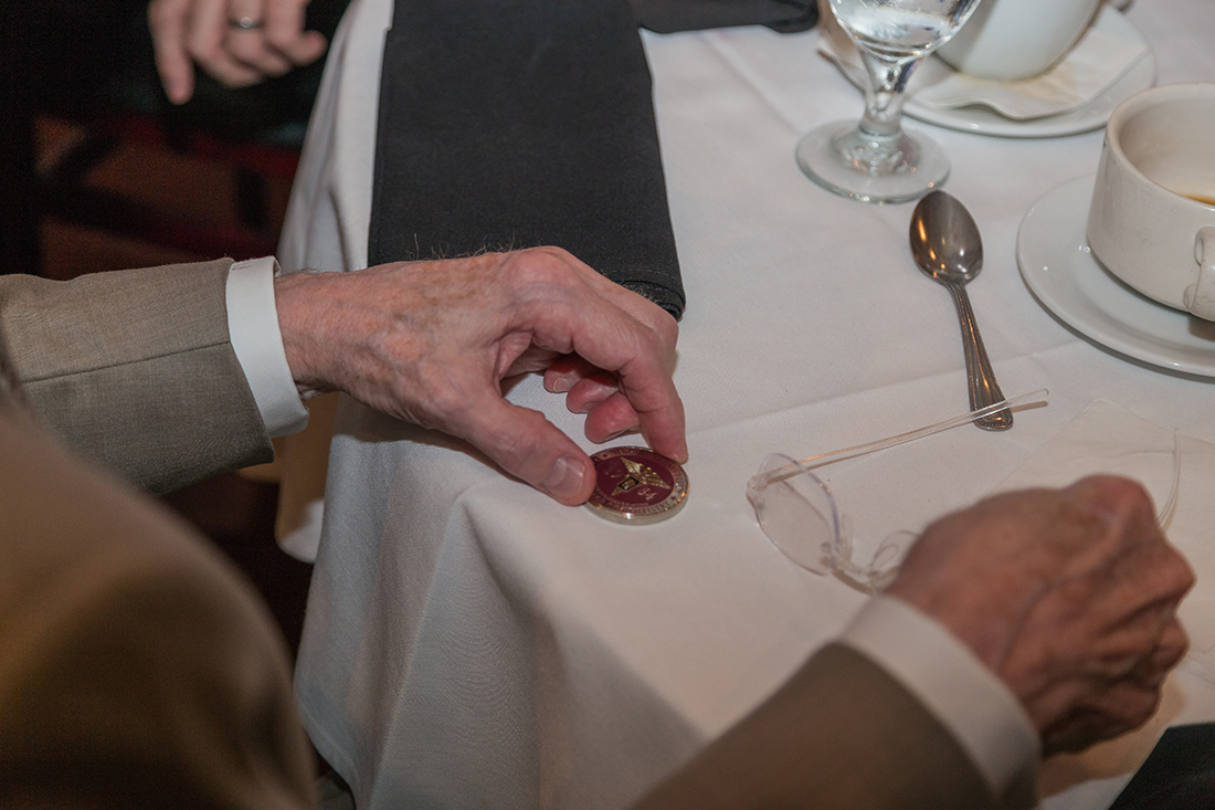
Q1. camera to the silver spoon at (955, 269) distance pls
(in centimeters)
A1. about 63.5 centimeters

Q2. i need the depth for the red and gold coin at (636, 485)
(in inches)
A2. about 20.3 inches

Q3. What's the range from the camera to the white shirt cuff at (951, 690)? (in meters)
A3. about 0.406 meters

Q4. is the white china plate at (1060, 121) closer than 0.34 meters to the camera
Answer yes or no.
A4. no

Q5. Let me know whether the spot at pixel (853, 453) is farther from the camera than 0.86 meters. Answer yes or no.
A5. no

